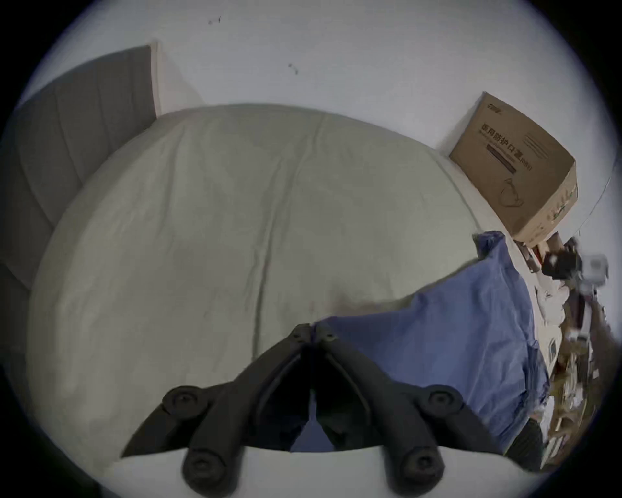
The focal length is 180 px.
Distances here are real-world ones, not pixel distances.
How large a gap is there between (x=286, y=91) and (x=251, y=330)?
0.794 meters

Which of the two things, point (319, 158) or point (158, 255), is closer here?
point (158, 255)

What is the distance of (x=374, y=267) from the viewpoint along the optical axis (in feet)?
0.762

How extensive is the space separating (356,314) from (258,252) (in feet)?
0.442

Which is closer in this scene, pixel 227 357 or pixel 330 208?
pixel 227 357

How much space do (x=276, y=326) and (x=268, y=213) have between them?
155mm

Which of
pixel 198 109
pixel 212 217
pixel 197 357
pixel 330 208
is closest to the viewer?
pixel 197 357

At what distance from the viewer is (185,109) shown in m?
0.511

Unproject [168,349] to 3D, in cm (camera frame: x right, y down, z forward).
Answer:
(-14.5, 10.2, 13.2)

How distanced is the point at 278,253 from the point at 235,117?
598 millimetres

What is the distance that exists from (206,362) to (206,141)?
48.5 cm

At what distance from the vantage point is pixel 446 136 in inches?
26.85

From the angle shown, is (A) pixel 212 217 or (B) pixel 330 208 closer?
(A) pixel 212 217

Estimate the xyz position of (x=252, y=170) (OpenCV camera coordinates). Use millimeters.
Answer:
(-108, -147, 311)

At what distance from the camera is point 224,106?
0.550 m

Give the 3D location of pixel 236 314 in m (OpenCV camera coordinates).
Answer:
(-0.075, 0.066, 0.170)

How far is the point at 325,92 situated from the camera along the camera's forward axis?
1.830ft

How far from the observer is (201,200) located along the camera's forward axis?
9.78 inches

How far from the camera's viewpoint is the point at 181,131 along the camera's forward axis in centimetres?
41.1

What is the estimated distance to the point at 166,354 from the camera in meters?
0.128

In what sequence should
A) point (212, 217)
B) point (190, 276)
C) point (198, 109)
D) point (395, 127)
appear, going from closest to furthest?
point (190, 276), point (212, 217), point (198, 109), point (395, 127)

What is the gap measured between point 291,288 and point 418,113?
94.6 cm

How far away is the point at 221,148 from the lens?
35.1cm
